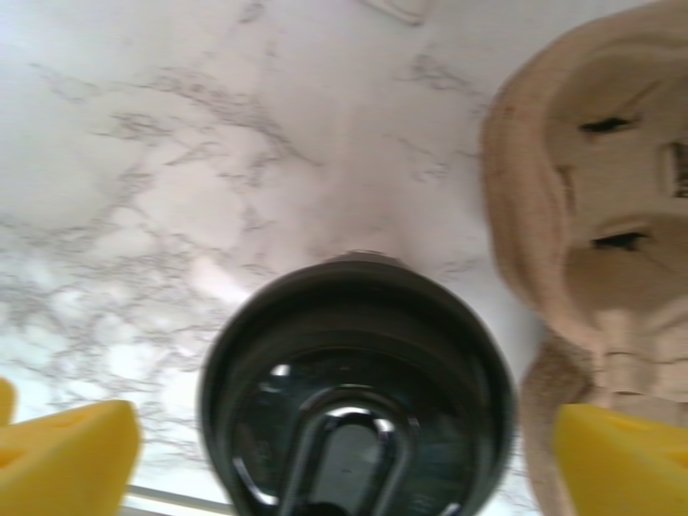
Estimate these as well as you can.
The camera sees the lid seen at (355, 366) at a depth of 9.8 centimetres.
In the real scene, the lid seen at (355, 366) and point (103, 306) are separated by 19.7 centimetres, point to point.
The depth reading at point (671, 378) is 13.7 centimetres.
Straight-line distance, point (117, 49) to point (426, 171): 16.5 centimetres.
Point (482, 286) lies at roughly 21.8 centimetres from the camera.
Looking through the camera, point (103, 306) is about 23.8 centimetres away.
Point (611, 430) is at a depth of 7.6 centimetres.
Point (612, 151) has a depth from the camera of 16.2 centimetres.
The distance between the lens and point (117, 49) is 21.0 centimetres.
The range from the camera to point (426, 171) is 20.9 centimetres.
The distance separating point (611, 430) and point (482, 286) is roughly 14.5 centimetres.
